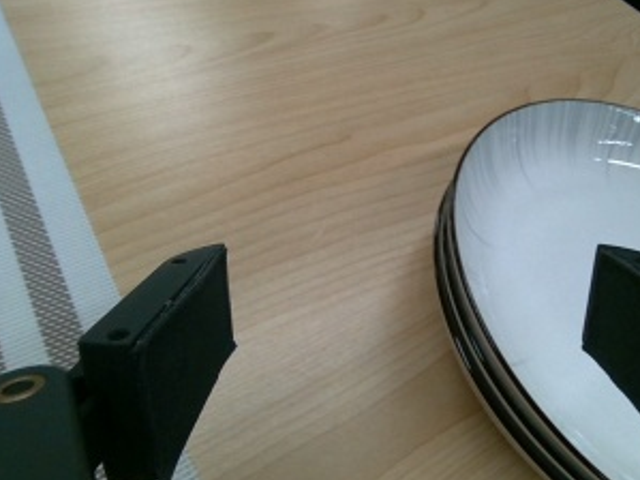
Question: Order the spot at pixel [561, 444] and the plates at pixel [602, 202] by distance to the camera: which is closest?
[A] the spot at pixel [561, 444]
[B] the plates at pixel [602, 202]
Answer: A

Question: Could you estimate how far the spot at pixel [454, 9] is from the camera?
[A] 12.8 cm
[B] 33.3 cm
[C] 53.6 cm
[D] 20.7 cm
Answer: B

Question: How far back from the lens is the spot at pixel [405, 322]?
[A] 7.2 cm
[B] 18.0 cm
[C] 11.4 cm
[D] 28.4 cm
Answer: B

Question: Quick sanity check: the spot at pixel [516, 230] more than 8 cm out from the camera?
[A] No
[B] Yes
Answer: B

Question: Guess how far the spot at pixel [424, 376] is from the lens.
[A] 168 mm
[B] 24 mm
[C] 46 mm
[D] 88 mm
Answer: A

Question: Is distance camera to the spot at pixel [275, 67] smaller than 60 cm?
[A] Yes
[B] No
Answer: A

